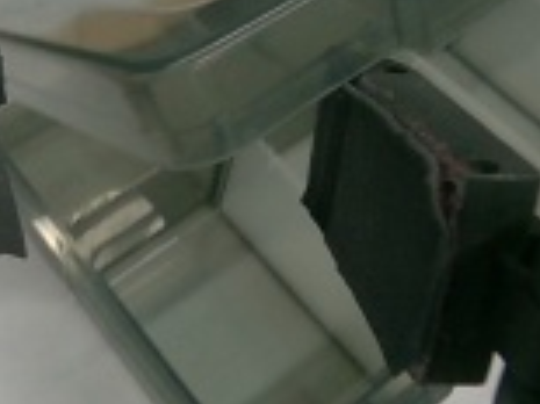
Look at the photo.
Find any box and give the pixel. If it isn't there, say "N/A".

<196, 315>

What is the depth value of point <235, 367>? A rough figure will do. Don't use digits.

Nineteen centimetres.

